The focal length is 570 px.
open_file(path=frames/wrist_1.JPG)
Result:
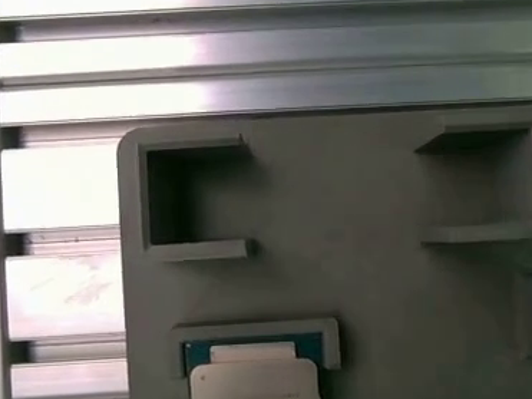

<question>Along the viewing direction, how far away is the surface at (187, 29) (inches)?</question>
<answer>About 8.6 inches.</answer>
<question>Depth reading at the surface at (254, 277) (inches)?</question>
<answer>It's about 8.1 inches away.</answer>
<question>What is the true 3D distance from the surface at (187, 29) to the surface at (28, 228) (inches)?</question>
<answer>Just about 3.8 inches.</answer>
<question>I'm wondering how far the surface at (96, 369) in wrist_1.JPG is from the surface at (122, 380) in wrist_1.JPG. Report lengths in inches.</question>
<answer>Close to 0.4 inches.</answer>
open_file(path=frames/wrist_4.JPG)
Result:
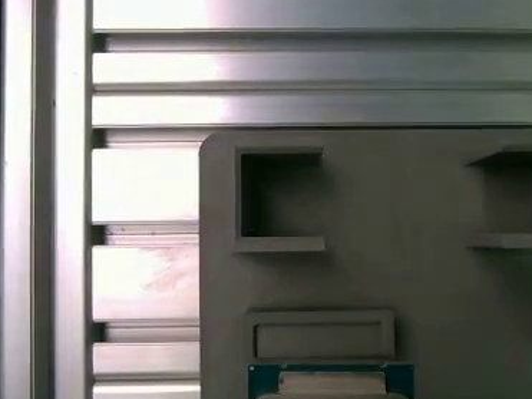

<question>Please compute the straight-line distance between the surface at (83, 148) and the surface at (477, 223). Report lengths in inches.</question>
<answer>It comes to 6.5 inches.</answer>
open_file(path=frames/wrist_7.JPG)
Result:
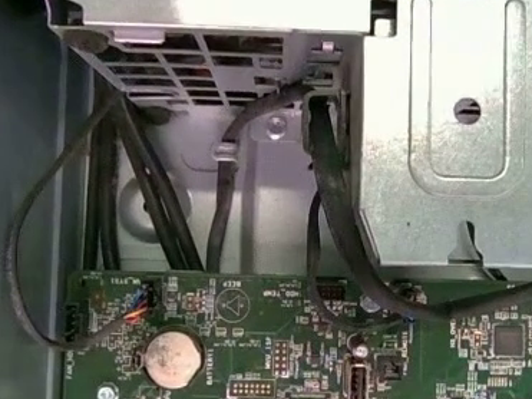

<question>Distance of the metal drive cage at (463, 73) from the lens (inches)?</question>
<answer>Roughly 5.0 inches.</answer>
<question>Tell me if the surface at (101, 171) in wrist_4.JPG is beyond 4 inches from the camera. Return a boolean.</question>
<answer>true</answer>
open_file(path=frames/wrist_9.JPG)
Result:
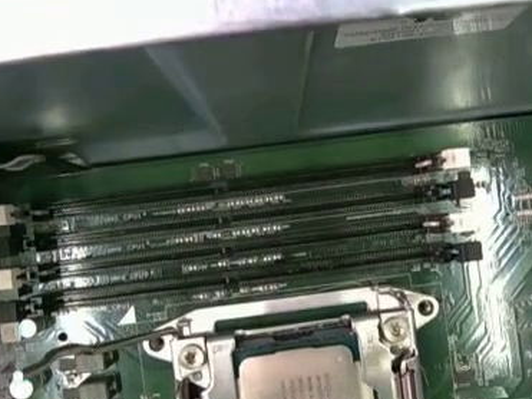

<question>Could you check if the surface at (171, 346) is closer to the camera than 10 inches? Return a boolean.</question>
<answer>true</answer>
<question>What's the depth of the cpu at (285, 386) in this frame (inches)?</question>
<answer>Depth: 7.4 inches.</answer>
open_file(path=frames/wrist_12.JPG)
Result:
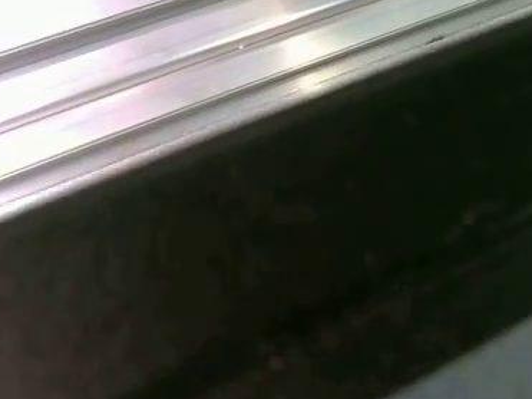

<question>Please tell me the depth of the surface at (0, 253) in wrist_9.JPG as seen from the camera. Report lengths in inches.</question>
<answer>Maybe 7.1 inches.</answer>
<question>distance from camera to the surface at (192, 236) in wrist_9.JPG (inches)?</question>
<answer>I'd estimate 7.8 inches.</answer>
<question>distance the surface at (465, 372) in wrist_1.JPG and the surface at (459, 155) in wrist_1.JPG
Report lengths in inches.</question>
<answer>That's roughly 3.1 inches.</answer>
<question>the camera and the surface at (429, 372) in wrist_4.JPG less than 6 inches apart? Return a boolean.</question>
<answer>false</answer>
